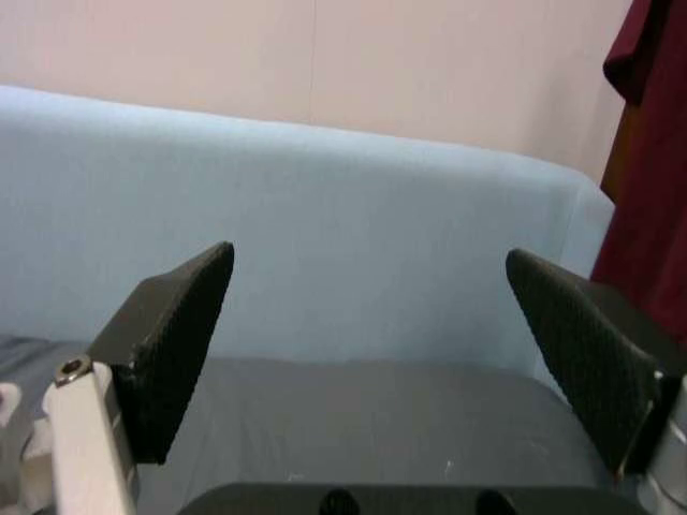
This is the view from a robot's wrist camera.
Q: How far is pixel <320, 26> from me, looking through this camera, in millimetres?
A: Approximately 740 millimetres.
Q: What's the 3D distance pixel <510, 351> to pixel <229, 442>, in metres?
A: Approximately 0.676 metres.
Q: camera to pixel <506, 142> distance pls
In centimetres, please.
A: I'd say 86.5 centimetres.
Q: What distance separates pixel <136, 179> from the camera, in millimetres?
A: Roughly 671 millimetres.
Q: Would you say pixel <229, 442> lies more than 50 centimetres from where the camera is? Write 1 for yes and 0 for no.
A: 1
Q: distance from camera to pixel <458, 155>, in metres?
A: That's 0.771 metres.
